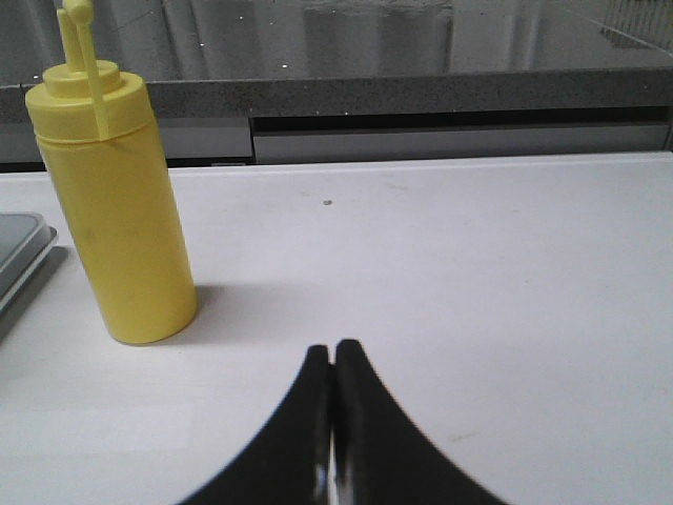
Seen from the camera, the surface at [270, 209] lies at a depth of 49 cm.
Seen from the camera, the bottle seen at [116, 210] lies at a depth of 29 cm.
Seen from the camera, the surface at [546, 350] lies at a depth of 33 cm.
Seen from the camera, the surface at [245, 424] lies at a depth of 29 cm.
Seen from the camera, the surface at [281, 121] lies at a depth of 58 cm.
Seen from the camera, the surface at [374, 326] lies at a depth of 35 cm.
